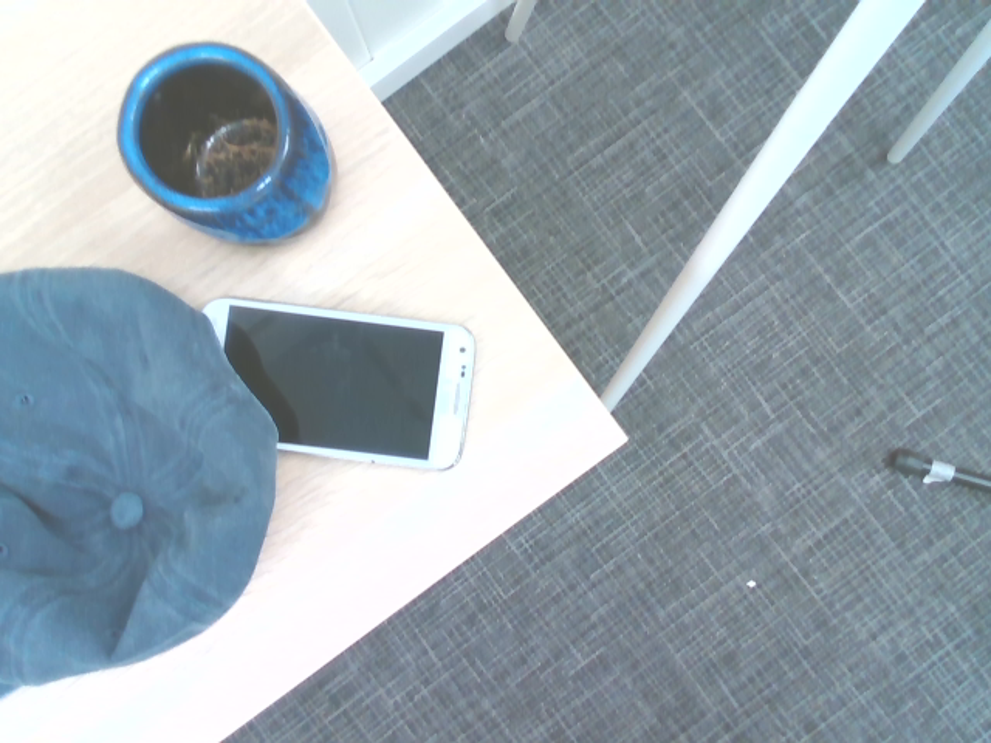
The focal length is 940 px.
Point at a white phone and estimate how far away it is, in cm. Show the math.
Location: (349, 380)
Opposite edges: (324, 456), (342, 311)
Apparent size = √((342 - 324)² + (456 - 311)²) = 146 px
Actual size ≈ 6.6 cm
Distance = focal length · actual size / apparent size = 940 · 6.6 / 146 = 42.5 cm
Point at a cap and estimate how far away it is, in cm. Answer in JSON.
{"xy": [109, 496], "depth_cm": 42.9}
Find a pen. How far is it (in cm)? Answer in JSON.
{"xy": [937, 472], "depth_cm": 110.7}
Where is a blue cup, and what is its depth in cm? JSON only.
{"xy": [225, 140], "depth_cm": 40.4}
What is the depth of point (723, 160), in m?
1.151
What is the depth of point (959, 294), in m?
1.135
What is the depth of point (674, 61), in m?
1.156
